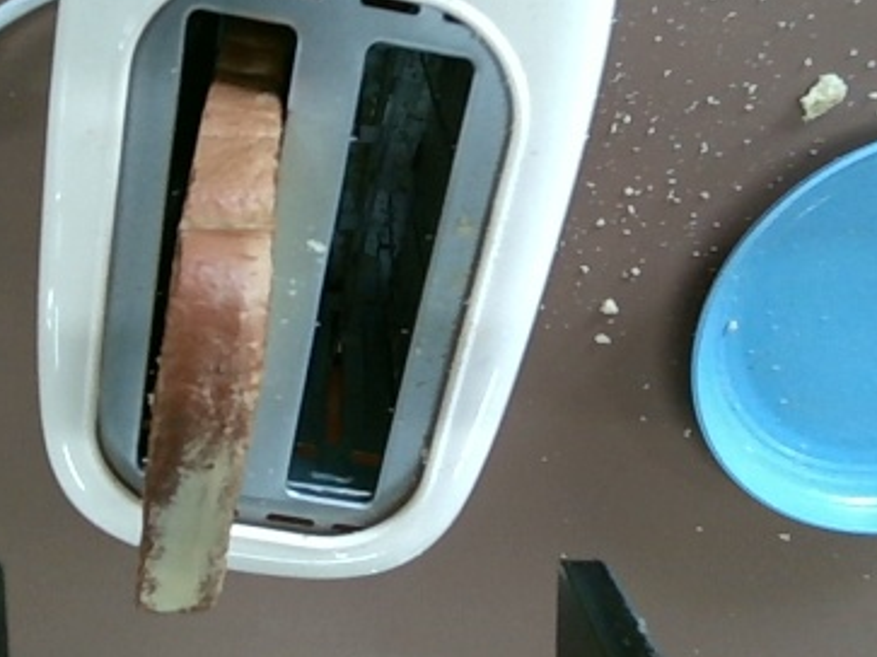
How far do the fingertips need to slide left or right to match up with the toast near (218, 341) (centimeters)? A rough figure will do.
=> left 1 centimeter
